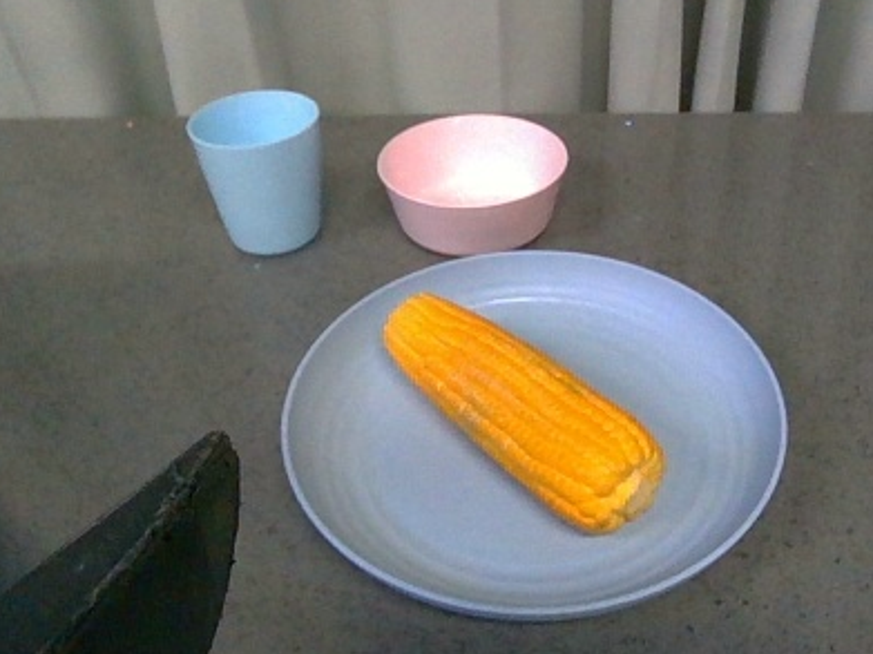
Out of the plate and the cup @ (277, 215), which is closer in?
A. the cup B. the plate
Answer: B. the plate
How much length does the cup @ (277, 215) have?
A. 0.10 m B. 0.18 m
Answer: A. 0.10 m
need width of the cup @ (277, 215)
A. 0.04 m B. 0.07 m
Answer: B. 0.07 m
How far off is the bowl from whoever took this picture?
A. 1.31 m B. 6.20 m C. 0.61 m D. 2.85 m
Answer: C. 0.61 m
